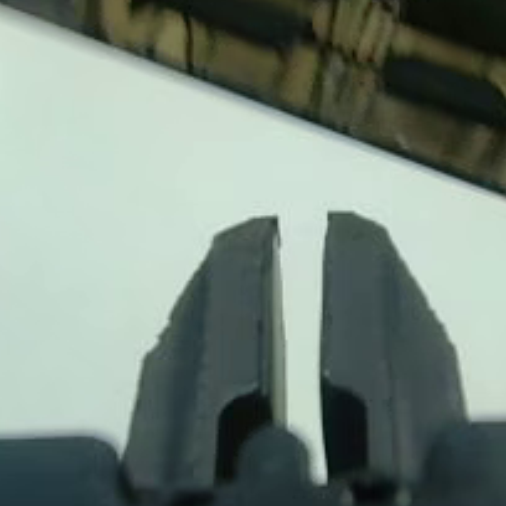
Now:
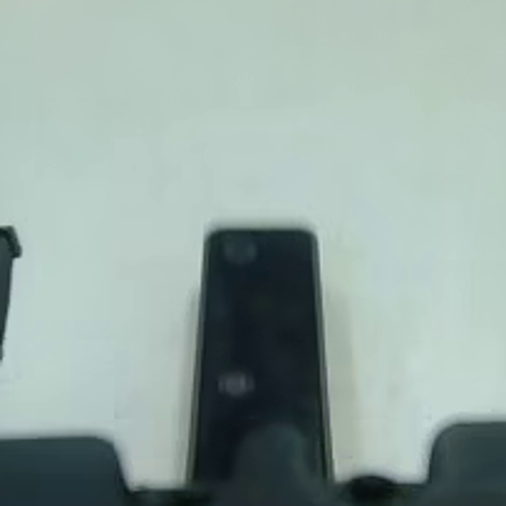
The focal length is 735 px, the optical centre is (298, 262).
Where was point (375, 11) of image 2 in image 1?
[78, 368]
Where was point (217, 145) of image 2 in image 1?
out of view
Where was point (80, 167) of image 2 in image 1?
out of view
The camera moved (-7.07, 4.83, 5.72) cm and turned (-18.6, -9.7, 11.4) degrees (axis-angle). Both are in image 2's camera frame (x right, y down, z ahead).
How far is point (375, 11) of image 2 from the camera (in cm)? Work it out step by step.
In image 1: (78, 368)
Lens distortion: small
With the camera's turn undone = (78, 368) rotated by (18.6, 9.7, -11.4) degrees = (209, 157)
Parallax in x = 209 − 375 = -166 px
Pixels from centre = 209 − 298 = -89 px
Depth = (focal length × move right − pixels from centre × move ahead) / parallax = (735 × (-7.07) − (-89) × 5.72) / (-166) = (-5196.45 − (-509.08)) / (-166) = -4687.37 / (-166) = 28.2 cm
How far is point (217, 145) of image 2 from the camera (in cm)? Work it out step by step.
In image 1: out of view, so can't triangulate
Estimated depth ≈ 22.9 cm
